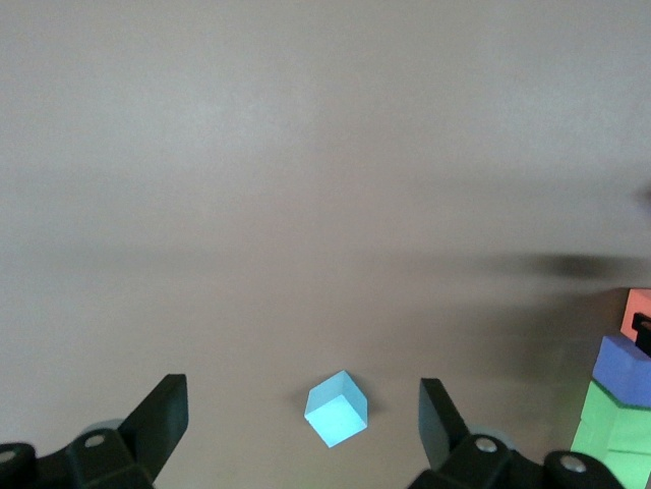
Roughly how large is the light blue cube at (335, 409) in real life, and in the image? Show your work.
Actual size ~ 8.2 cm
Endpoints: (311, 425), (362, 394)
Size in the image = sqrt((362 - 311)**2 + (425 - 394)**2) = 60 px
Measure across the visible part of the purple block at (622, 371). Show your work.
Actual size ~ 8.2 cm
Endpoints: (622, 335), (622, 401)
Size in the image = 401 - 335 = 66 px
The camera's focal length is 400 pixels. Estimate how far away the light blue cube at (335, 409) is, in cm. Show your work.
Depth = focal length * actual size / size in the image = 400 * 8.2 / 60 = 54.7 cm
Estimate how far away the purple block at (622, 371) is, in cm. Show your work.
Depth = focal length * actual size / size in the image = 400 * 8.2 / 66 = 49.7 cm
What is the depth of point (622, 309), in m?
0.51
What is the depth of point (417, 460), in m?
0.59
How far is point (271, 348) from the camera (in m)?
0.56
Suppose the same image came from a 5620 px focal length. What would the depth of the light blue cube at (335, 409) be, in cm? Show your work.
Depth = focal length * actual size / size in the image = 5620 * 8.2 / 60 = 768.1 cm
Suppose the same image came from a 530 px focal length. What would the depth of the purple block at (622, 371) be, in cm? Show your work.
Depth = focal length * actual size / size in the image = 530 * 8.2 / 66 = 65.8 cm
